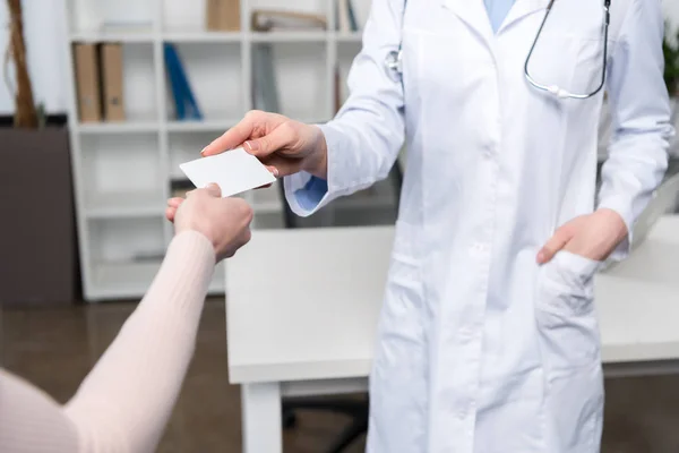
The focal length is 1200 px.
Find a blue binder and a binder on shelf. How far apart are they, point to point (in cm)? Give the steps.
Blue binder: pixel (180, 86), depth ≈ 478.6 cm
Binder on shelf: pixel (87, 82), depth ≈ 462.9 cm
Offset in the image plane ≈ 33.7 cm
Depth offset = 478.6 - 462.9 = 15.7 cm
Total distance = √(offset in the image plane² + depth offset²) = √(33.7² + 15.7²) = 37.2 cm
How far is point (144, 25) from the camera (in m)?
4.786
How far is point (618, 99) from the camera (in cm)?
260.3
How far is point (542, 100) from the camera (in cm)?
251.5
